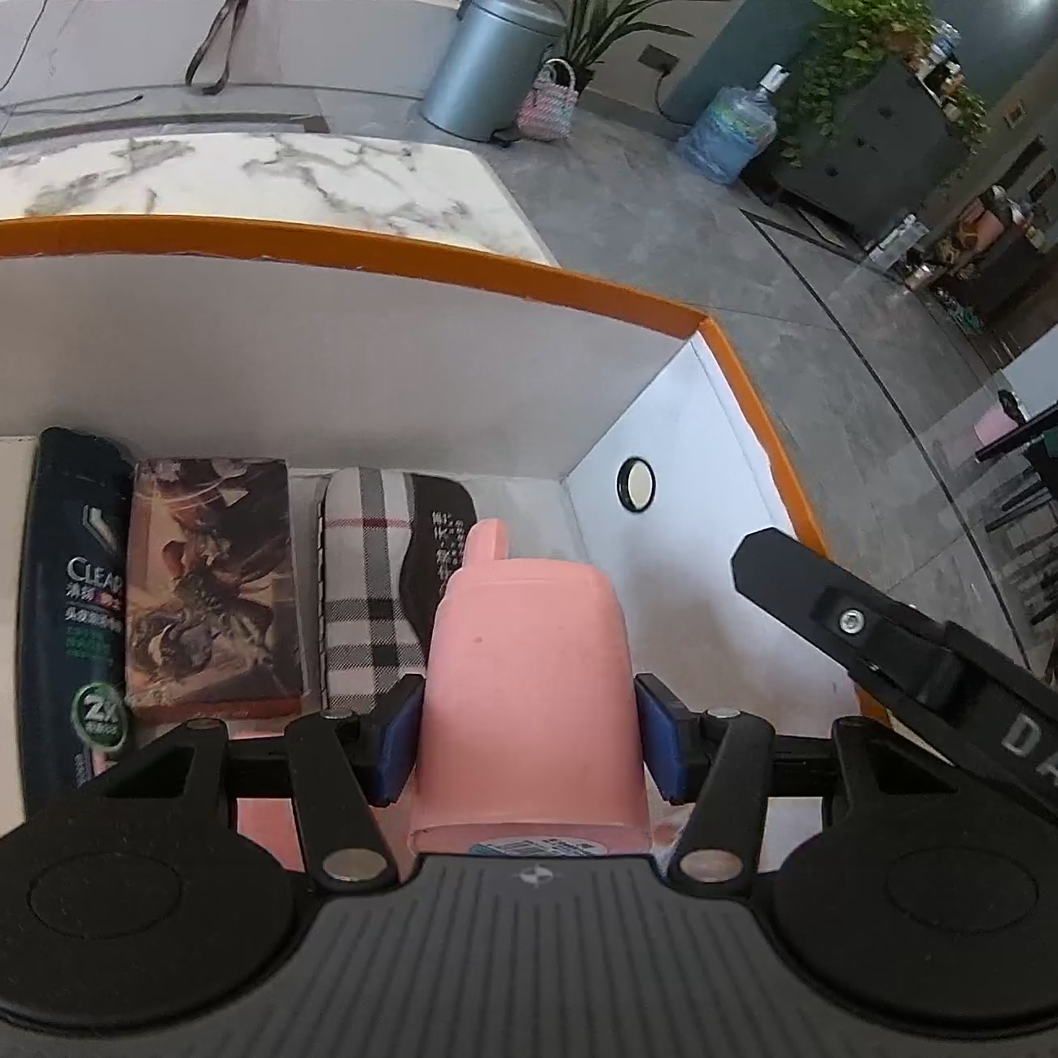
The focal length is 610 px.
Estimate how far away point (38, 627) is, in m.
0.132
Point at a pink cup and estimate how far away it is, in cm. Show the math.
Position in the image: (527, 692)
Opposite edges: (426, 686), (633, 689)
Apparent span = sqrt((633 - 426)^2 + (689 - 686)^2) = 207 px
Real span ≈ 4.5 cm
Depth = focal length * real span / apparent span = 610 * 4.5 / 207 = 13.3 cm
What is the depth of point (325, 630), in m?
0.191
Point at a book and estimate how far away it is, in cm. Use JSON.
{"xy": [212, 584], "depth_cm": 17.4}
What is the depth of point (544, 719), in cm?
11.8
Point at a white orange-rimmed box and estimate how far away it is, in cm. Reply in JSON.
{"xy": [402, 251], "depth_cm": 15.2}
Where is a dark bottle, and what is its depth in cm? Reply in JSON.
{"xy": [77, 584], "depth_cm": 14.5}
